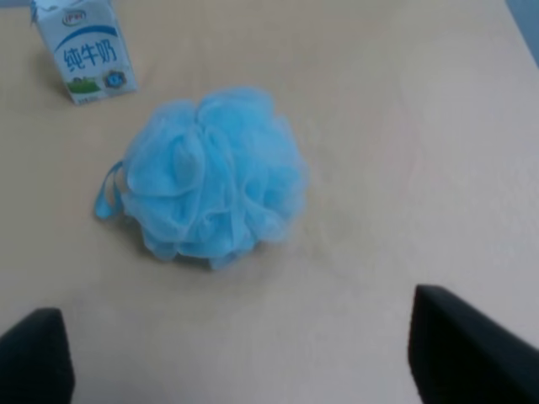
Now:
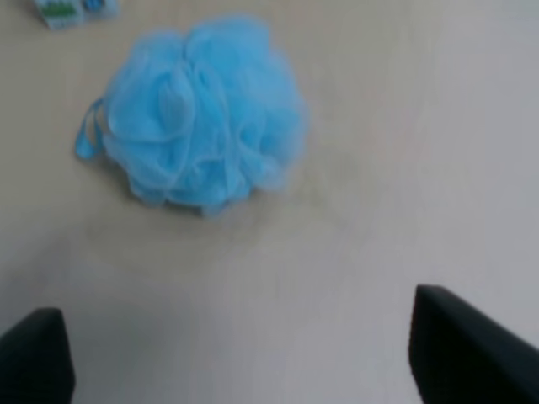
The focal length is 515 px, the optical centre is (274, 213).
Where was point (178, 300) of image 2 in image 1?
[187, 349]
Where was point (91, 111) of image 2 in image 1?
[110, 174]
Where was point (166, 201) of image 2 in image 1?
[177, 255]
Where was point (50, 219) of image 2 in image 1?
[67, 273]
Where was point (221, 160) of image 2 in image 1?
[228, 212]
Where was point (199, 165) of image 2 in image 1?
[208, 217]
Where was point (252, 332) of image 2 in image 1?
[257, 381]
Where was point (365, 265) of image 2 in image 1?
[366, 314]
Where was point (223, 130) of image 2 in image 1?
[230, 185]
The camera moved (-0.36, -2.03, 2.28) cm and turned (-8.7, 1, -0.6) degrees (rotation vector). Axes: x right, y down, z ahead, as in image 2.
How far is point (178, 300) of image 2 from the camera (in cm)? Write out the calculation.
Match in image 1: (187, 349)
Lens distortion: small
Corrected for the turn = (187, 349) rotated by (8.7, -1, 0.6) degrees = (179, 267)
Parallax in y = 267 − 300 = -33 px
Pixels from centre = 267 − 213 = 54 px
Depth = (focal length × move down − pixels from centre × move ahead) ÷ parallax = (515 × (-2.03) − 54 × 2.28) ÷ (-33) = (-1045.45 − 123.12) ÷ (-33) = -1168.57 ÷ (-33) = 35.4 cm
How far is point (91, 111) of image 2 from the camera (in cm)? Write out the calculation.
Match in image 1: (110, 174)
Lens distortion: small
Corrected for the turn = (110, 174) rotated by (8.7, -1, 0.6) degrees = (97, 92)
Parallax in y = 92 − 111 = -19 px
Pixels from centre = 92 − 213 = -121 px
Depth = (focal length × move down − pixels from centre × move ahead) ÷ parallax = (515 × (-2.03) − (-121) × 2.28) ÷ (-19) = (-1045.45 − (-275.88)) ÷ (-19) = -769.57 ÷ (-19) = 40.5 cm
